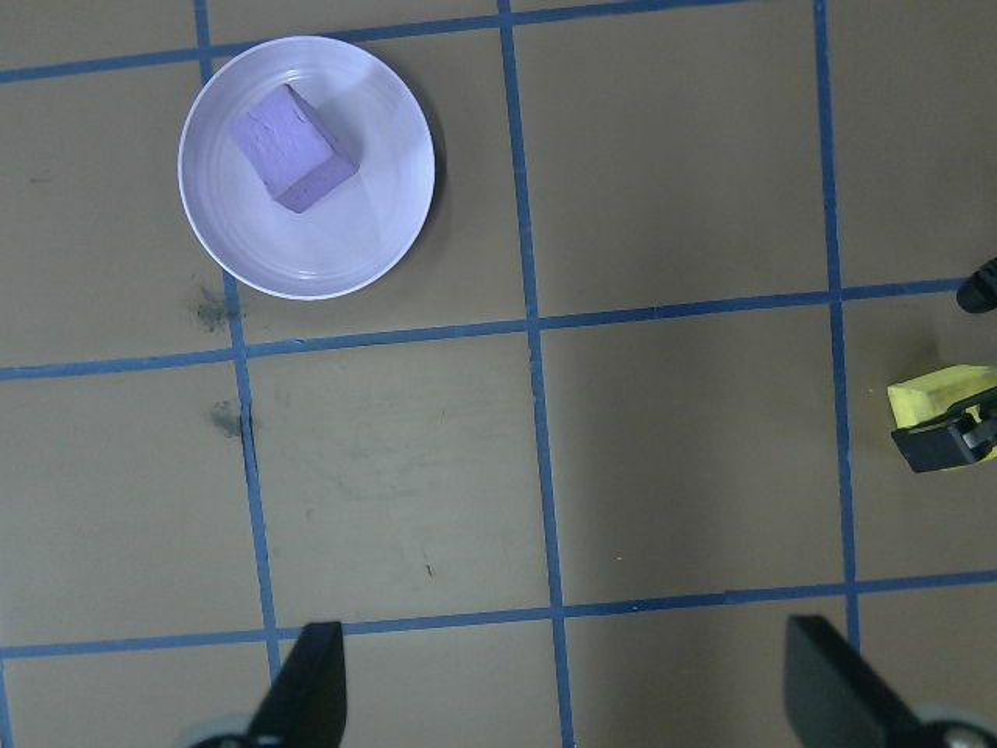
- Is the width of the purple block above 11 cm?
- Nope
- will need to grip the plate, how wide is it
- Roughly 20 cm.
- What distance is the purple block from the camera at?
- Approximately 51 cm.
